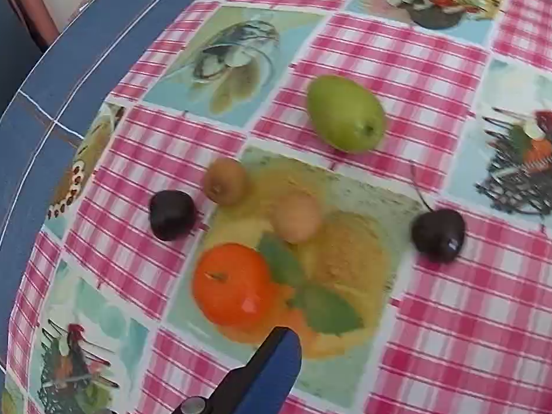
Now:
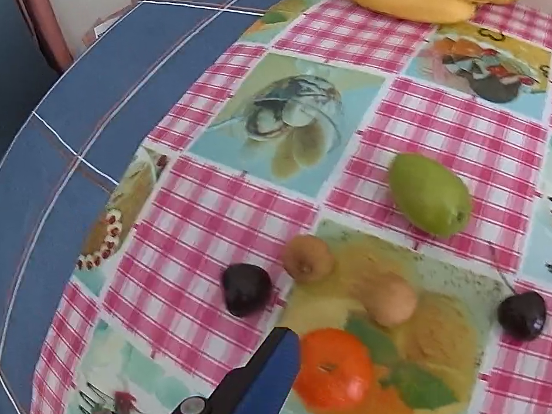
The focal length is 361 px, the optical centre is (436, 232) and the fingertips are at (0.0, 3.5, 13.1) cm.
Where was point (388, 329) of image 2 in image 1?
[295, 247]
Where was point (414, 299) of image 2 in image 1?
[319, 216]
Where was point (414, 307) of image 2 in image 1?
[318, 224]
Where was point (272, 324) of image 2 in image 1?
[195, 248]
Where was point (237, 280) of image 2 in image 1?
[166, 207]
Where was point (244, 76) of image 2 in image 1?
[197, 29]
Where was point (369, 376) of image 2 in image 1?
[269, 293]
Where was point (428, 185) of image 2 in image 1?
[335, 101]
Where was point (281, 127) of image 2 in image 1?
[223, 69]
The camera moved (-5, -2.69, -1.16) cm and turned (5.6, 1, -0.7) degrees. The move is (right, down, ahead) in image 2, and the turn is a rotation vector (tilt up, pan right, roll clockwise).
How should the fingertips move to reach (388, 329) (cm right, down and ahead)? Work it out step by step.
Match in image 1: (295, 247)
Lens distortion: small
Without the rotation = (295, 247) rotated by (-5.6, -1, 0.7) degrees = (286, 281)
Parallax in x = 286 - 388 = -102 px
Pixels from centre = 286 - 436 = -150 px
Depth = (focal length * move right - pixels from centre * move ahead) / parallax = (361 * (-5) - (-150) * (-1.16)) / (-102) = (-1805 - 174) / (-102) = -1979 / (-102) = 19.4 cm
Right of the camera: about -2.7 cm
Down from the camera: about 5.3 cm
Offset = (right, down, depth) - fingertips = (-2.7, 5.3, 19.4) - (0.0, 3.5, 13.1) = (-2.7, 1.8, 6.3) cm
Would closing now pinch that exact spot? no
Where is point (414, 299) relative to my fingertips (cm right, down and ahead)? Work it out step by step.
Match in image 1: (319, 216)
Lens distortion: small
Without the rotation = (319, 216) rotated by (-5.6, -1, 0.7) degrees = (312, 250)
Parallax in x = 312 - 414 = -102 px
Pixels from centre = 312 - 436 = -124 px
Depth = (focal length * move right - pixels from centre * move ahead) / parallax = (361 * (-5) - (-124) * (-1.16)) / (-102) = (-1805 - 143.84) / (-102) = -1948.84 / (-102) = 19.1 cm
Right of the camera = (x - centre x) * depth / focal length = (414 - 436) * 19.1 / 361 = -1.2 cm
Down from the camera = (y - centre y) * depth / focal length = (299 - 232) * 19.1 / 361 = 3.5 cm
Offset = (right, down, depth) - fingertips = (-1.2, 3.5, 19.1) - (0.0, 3.5, 13.1) = (-1.2, 0.0, 6.0) cm
Would closing now pinch that exact spot? no
